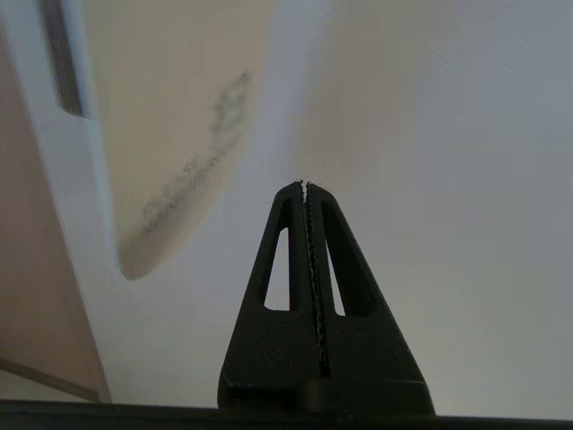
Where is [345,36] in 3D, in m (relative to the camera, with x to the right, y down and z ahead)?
(0.026, -0.078, 0.169)

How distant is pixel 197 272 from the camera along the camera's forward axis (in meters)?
0.312

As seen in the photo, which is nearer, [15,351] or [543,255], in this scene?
[543,255]

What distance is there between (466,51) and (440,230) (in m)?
0.108

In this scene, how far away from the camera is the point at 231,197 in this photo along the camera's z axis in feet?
0.810

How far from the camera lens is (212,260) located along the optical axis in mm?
297

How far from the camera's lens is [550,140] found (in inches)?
7.36

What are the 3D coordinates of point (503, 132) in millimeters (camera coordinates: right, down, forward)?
(103, -40, 188)

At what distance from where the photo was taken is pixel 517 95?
17.5cm

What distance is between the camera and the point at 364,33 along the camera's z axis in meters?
0.167

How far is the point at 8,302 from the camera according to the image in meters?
0.509

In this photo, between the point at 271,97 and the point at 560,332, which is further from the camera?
the point at 560,332

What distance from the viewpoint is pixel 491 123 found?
0.610ft

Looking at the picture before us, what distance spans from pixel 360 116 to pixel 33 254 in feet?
1.292

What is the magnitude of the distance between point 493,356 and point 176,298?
270 millimetres

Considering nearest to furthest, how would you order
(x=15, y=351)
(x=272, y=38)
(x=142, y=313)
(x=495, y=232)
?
(x=272, y=38), (x=495, y=232), (x=142, y=313), (x=15, y=351)

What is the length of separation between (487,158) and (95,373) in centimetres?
65.8

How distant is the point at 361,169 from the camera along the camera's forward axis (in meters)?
0.216

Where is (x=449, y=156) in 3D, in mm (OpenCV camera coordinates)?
(84, -30, 202)

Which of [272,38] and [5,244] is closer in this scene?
[272,38]

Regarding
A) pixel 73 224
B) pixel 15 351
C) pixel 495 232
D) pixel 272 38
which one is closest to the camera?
pixel 272 38

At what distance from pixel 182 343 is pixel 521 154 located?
1.172ft

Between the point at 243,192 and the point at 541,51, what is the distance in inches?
6.43
